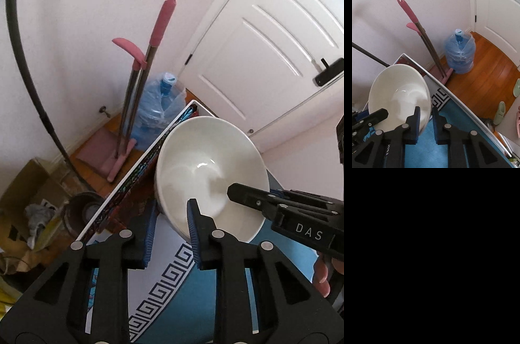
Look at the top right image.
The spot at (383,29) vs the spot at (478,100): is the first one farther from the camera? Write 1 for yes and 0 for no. 0
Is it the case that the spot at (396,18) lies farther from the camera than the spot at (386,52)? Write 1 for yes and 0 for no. 0
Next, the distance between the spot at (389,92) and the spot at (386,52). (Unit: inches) distance from the spot at (389,92) to the spot at (386,52) is roughly 19.6in
